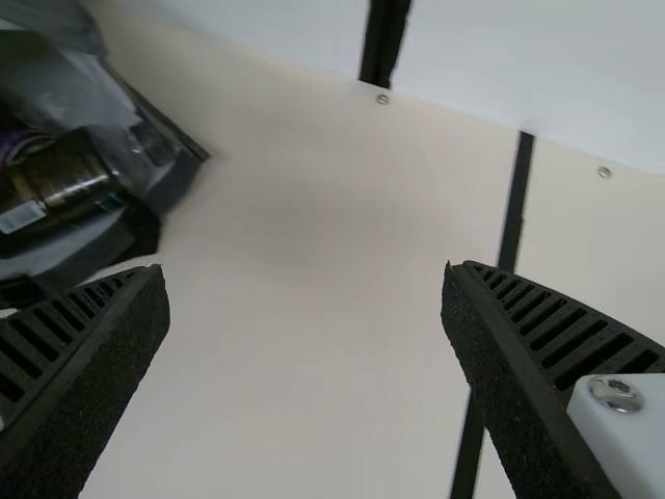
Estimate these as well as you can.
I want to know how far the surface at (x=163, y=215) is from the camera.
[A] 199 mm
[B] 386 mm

B

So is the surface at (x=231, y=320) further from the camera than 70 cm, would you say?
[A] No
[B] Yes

A

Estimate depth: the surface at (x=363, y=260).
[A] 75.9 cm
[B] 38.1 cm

B

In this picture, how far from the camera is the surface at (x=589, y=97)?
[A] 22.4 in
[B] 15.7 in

B

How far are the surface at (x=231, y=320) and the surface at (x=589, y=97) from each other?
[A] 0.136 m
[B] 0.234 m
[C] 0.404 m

C

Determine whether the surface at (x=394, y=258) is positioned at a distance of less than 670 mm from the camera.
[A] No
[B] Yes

B

